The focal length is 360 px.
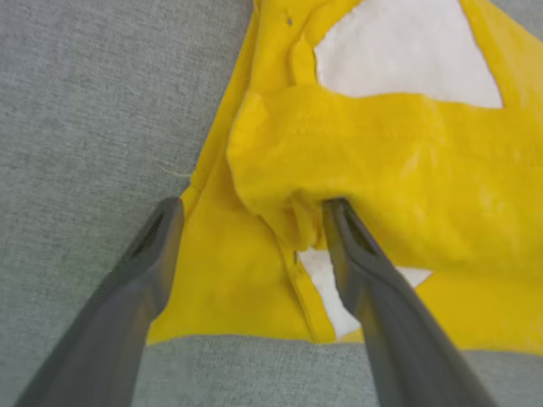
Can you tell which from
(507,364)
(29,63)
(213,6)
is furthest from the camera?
(507,364)

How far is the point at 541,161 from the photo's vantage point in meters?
0.133

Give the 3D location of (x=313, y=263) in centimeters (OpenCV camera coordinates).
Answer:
(1.4, 2.0, 12.6)

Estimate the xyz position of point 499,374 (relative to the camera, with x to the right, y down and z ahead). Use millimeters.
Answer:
(110, 82, 184)

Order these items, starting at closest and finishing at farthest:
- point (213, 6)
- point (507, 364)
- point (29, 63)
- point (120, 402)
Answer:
1. point (120, 402)
2. point (29, 63)
3. point (213, 6)
4. point (507, 364)

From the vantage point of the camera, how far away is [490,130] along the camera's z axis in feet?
0.430

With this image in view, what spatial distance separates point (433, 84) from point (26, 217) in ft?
0.469

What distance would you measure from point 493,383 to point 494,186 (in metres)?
0.112

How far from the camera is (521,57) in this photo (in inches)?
5.64

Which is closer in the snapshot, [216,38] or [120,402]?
[120,402]

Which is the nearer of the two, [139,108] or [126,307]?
[126,307]

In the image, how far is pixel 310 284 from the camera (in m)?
0.126

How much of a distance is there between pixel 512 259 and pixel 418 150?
5.8 centimetres

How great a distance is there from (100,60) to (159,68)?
0.019m

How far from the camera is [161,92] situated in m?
0.119

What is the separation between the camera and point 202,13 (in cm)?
12.3

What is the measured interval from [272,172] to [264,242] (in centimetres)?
2.8

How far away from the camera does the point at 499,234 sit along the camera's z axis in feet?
0.422

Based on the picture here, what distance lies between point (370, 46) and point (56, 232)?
120mm

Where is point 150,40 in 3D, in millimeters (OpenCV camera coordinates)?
(-41, -56, 117)

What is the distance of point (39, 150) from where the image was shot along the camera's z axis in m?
0.106

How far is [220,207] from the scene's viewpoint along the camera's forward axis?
0.396 feet
